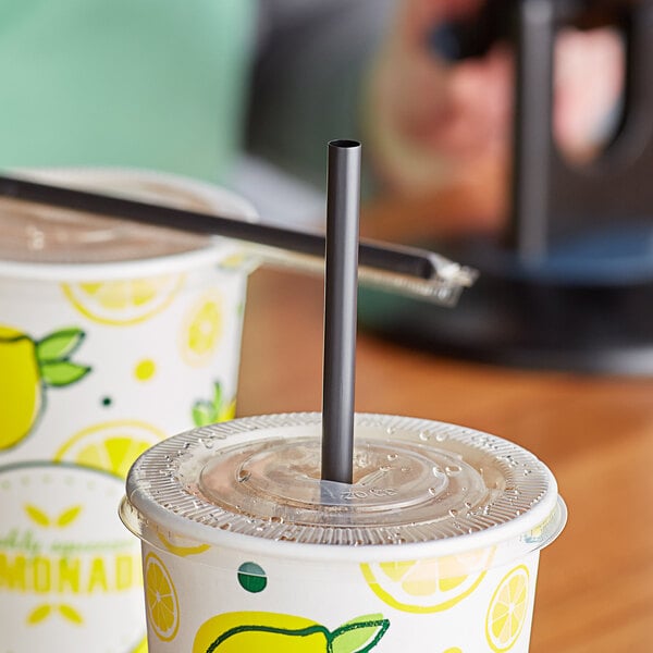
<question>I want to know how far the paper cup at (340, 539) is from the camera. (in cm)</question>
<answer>Roughly 44.0 cm from the viewpoint.</answer>
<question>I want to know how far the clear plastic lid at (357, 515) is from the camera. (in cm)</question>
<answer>Roughly 45.8 cm from the viewpoint.</answer>
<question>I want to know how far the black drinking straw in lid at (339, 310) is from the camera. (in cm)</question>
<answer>Roughly 46.4 cm from the viewpoint.</answer>
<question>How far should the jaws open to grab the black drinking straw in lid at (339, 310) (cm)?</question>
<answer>Somewhere near 0.6 cm.</answer>
